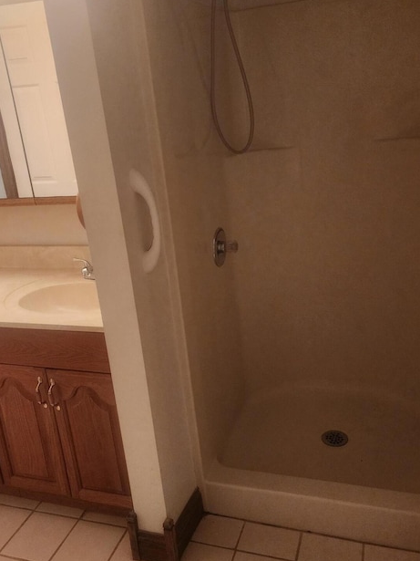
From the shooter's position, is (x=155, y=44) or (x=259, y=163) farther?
(x=259, y=163)

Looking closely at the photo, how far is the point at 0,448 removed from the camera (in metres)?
1.83

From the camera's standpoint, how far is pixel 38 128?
73.3 inches

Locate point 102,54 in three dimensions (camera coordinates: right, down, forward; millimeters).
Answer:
(-255, -535, 1132)

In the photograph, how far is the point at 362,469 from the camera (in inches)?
73.1

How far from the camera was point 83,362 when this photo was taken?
5.15 feet

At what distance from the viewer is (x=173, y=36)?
1.44 meters

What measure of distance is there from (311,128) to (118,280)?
107 cm

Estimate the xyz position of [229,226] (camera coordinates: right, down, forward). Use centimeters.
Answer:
(8, -23, 208)

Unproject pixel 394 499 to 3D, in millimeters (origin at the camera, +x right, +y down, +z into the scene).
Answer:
(571, 672, 1588)

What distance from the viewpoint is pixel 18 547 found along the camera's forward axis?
177 cm

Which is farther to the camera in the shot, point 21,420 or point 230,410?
point 230,410

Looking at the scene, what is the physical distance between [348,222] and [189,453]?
3.53 feet

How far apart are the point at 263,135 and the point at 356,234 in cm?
55

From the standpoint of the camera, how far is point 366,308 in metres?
2.11

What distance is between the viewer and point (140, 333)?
137cm

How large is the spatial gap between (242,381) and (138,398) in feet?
2.95

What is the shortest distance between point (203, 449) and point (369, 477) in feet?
1.97

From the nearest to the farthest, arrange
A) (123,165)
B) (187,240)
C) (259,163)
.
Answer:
(123,165)
(187,240)
(259,163)

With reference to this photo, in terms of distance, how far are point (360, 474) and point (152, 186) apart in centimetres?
127

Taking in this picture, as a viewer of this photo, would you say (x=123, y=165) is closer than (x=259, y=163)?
Yes

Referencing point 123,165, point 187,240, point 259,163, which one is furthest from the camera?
point 259,163

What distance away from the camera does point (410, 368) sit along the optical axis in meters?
2.11
